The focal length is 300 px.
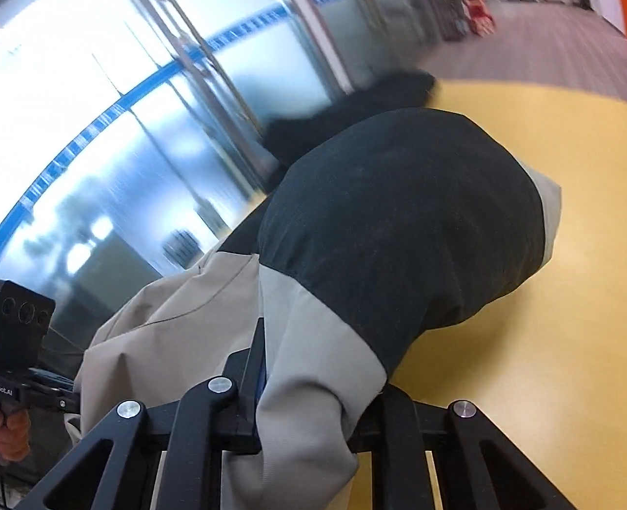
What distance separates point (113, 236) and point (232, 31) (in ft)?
4.171

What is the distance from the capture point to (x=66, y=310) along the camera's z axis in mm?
1118

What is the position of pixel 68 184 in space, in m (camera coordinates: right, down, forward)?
(-1.104, -0.316, 1.003)

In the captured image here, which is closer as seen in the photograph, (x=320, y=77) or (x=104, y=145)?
(x=104, y=145)

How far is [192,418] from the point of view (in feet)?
0.204

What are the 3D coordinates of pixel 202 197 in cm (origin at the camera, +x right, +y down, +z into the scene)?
(-58.3, -30.4, 149.3)

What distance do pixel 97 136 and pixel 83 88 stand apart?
268 mm

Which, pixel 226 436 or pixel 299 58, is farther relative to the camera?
pixel 299 58

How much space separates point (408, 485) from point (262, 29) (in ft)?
6.397

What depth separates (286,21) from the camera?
57.79 inches

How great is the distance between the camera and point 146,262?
4.506 feet

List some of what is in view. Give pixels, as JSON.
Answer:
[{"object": "jacket", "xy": [398, 223]}]

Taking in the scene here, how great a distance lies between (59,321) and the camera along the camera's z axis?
109.4 cm

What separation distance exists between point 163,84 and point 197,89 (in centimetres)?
18.3

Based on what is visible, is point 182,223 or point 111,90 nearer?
point 111,90

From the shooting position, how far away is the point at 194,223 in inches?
59.15

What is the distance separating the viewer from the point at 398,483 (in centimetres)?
4.6

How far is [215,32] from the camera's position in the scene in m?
1.239
